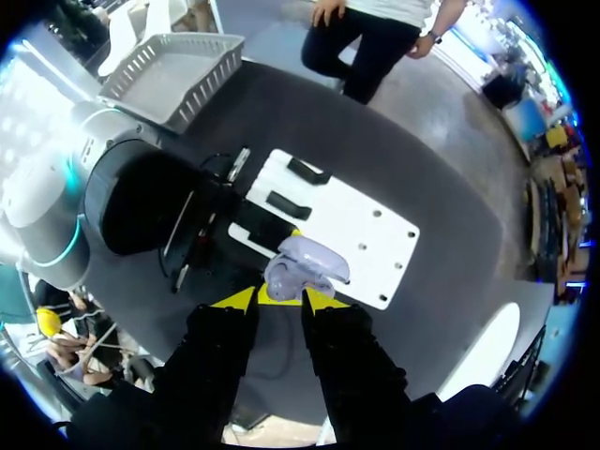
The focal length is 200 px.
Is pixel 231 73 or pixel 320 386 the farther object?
pixel 231 73

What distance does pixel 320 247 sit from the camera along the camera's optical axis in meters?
0.116

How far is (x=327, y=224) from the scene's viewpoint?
0.298 metres

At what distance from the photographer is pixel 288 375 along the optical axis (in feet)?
0.921

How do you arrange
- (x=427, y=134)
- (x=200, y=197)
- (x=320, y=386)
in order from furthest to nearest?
(x=427, y=134)
(x=320, y=386)
(x=200, y=197)

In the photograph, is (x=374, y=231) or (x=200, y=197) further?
(x=374, y=231)

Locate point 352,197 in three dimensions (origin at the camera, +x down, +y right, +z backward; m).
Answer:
(-0.035, 0.099, -0.302)

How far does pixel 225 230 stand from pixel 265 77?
1.017 feet

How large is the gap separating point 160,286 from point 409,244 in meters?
0.445

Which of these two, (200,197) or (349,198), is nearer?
(200,197)

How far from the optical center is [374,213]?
0.987 feet

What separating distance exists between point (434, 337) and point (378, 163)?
388 millimetres

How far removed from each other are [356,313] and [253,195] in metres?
0.247

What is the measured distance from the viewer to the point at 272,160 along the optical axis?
30.3 cm

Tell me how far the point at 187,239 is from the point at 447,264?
0.434 m

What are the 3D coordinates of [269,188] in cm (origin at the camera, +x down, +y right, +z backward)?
(-4.7, -3.0, -30.1)

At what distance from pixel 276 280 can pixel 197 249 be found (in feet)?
0.204

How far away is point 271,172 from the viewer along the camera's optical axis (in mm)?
302

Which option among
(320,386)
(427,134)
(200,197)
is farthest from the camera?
(427,134)

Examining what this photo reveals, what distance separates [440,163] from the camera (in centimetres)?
31.8

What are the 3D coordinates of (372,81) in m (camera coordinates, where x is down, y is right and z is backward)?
(-0.588, 0.354, -0.636)

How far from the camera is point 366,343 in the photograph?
64 millimetres

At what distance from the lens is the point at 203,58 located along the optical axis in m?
0.330
